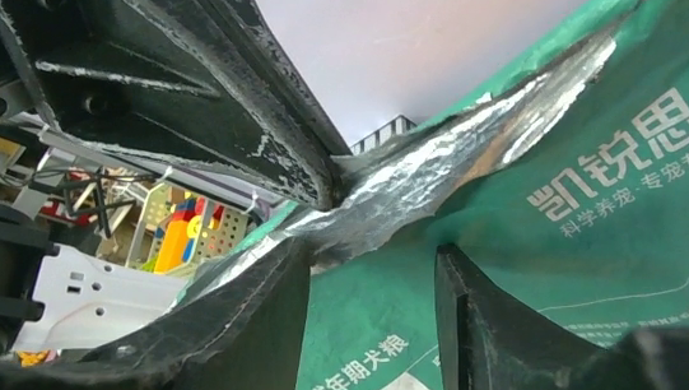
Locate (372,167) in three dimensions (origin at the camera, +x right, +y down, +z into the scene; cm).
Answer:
(0.7, -0.6, 12.6)

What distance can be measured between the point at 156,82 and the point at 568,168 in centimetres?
9.8

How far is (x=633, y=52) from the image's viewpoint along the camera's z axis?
0.098 meters

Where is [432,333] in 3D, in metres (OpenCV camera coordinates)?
(0.026, 0.040, 0.158)

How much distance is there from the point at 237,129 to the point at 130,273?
33.1 centimetres

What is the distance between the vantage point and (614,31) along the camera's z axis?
0.097 meters

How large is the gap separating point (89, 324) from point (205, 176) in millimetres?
448

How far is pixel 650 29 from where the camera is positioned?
0.313 feet

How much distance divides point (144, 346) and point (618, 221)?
0.107m

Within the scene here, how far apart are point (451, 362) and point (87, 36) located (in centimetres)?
12.0

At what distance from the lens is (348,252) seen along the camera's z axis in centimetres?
13.5

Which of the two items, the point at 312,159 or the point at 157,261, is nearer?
the point at 312,159

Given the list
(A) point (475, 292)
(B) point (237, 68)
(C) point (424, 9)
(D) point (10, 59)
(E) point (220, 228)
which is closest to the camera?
(A) point (475, 292)

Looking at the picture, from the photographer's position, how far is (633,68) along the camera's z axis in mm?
101

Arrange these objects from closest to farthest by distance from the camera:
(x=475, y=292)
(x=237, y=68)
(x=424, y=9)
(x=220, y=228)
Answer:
(x=475, y=292)
(x=237, y=68)
(x=424, y=9)
(x=220, y=228)

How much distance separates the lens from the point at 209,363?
0.233ft

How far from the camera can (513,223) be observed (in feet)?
0.428

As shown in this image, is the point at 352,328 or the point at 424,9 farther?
the point at 424,9

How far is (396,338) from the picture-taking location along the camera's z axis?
0.528 feet

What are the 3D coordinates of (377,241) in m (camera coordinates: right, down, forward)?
(0.008, 0.011, 0.128)

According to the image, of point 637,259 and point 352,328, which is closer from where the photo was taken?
point 637,259

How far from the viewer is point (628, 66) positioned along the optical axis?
0.101 meters

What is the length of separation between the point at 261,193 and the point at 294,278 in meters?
0.745
